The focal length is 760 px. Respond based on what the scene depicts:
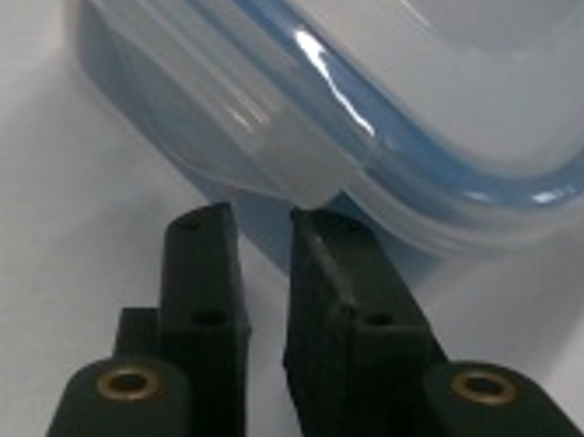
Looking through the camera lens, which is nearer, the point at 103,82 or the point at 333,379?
the point at 333,379

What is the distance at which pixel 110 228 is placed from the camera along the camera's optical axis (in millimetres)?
125

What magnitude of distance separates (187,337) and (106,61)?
75 millimetres

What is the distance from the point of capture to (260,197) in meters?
0.12

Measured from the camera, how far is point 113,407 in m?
0.07

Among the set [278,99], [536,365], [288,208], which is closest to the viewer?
[278,99]

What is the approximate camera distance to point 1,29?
0.14 m

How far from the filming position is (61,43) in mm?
141

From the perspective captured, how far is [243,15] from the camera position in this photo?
0.09 meters

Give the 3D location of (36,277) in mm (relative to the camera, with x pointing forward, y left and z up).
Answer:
(117, 41, -9)

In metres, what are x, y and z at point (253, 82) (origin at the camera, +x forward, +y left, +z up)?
(0.091, 0.005, 0.016)

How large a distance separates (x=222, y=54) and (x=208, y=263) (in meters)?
0.03

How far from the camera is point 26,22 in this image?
141 millimetres

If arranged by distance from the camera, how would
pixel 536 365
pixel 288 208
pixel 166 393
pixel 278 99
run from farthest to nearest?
pixel 536 365
pixel 288 208
pixel 278 99
pixel 166 393

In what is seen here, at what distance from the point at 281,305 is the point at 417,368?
0.04 meters

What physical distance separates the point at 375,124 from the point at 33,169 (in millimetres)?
68

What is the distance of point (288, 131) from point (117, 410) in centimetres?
4.1

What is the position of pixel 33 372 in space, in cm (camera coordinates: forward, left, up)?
(10.9, 3.9, -2.3)

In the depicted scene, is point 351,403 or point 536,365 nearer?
point 351,403

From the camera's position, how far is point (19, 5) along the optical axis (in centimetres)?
14.3

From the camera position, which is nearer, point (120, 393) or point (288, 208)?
point (120, 393)

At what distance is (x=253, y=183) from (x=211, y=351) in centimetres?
4.4

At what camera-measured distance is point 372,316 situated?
7.9 centimetres
